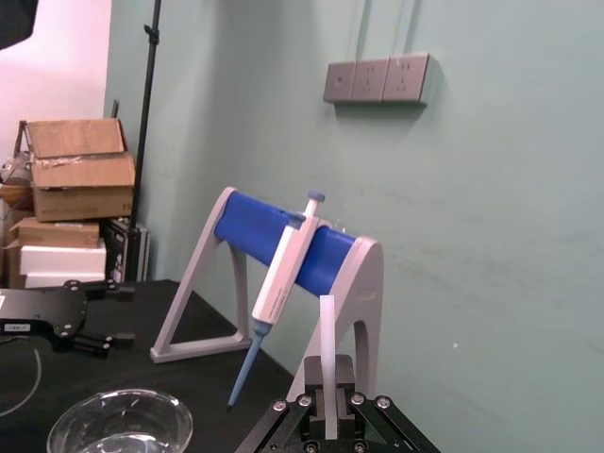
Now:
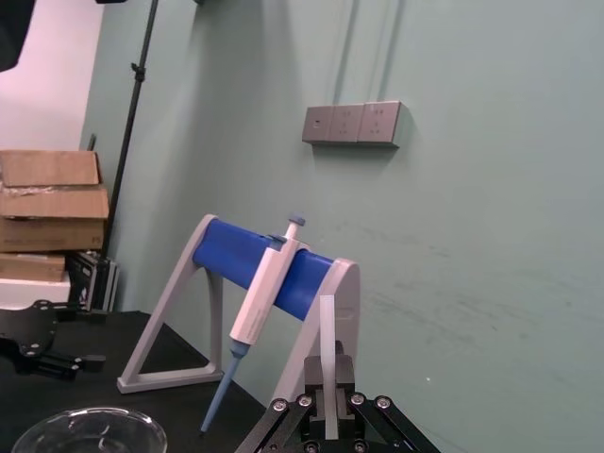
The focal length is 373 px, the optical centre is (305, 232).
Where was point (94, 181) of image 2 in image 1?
[120, 149]
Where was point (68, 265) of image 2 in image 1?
[102, 232]
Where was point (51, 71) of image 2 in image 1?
[68, 36]
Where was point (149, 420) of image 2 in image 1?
[176, 402]
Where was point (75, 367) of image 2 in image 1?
[106, 346]
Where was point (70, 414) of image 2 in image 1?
[101, 396]
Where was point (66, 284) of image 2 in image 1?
[102, 250]
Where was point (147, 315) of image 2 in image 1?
[176, 285]
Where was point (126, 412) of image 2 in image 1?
[154, 394]
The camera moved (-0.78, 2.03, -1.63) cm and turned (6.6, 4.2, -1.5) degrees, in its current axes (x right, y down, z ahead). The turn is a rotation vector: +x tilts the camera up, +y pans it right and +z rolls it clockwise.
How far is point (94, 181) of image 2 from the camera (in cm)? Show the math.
Match in image 1: (120, 149)
Lens distortion: small
With the camera's turn undone = (120, 149) rotated by (-6.6, -4.2, 1.5) degrees = (90, 186)
Shift in y = 186 - 181 = 5 px, too small to triangulate
Estimated depth ≈ 169.7 cm
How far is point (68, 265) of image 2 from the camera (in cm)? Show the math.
Match in image 1: (102, 232)
Lens distortion: small
With the camera's turn undone = (102, 232) rotated by (-6.6, -4.2, 1.5) degrees = (63, 270)
Shift in x = 63 - 68 = -5 px, too small to triangulate
Estimated depth ≈ 174.5 cm
